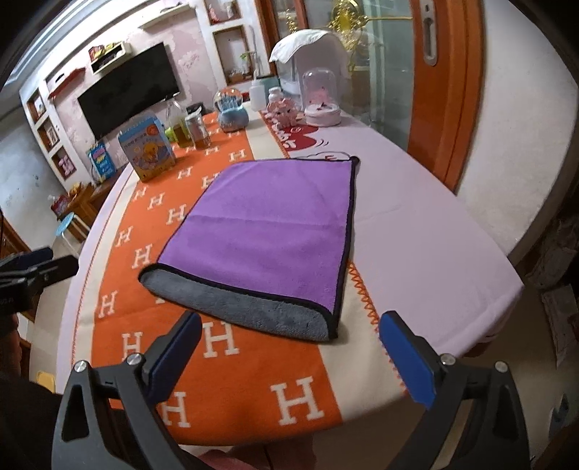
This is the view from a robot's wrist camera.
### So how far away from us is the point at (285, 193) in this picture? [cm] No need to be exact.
37 centimeters.

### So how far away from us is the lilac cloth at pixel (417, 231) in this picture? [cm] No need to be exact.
29 centimeters.

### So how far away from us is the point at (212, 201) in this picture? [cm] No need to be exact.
39 centimeters.

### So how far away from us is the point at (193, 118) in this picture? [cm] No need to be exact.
51 centimeters.

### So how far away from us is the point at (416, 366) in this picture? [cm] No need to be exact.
7 centimeters.

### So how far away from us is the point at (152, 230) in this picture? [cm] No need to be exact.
39 centimeters.

